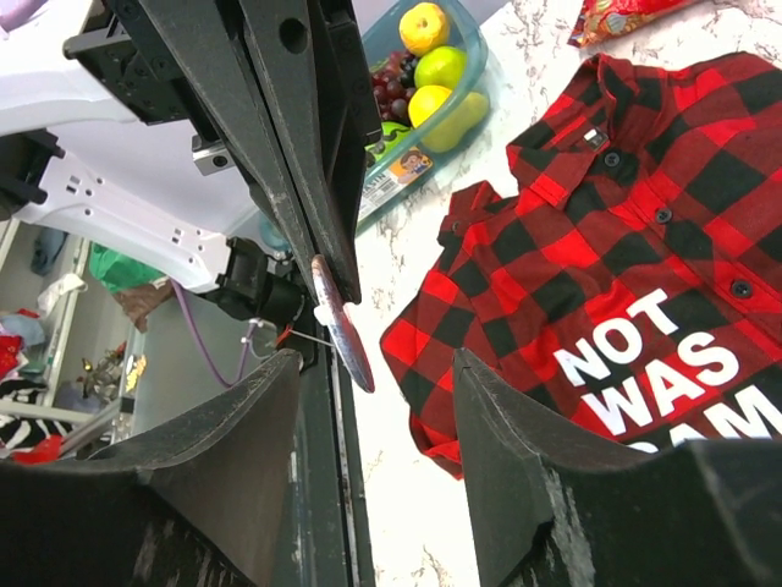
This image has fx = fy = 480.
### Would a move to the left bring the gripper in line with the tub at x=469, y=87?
no

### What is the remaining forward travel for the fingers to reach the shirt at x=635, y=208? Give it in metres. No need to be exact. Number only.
0.23

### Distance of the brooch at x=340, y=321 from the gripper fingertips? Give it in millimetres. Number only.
25

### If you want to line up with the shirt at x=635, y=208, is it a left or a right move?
right

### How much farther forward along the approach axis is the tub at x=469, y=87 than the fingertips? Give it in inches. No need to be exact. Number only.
16

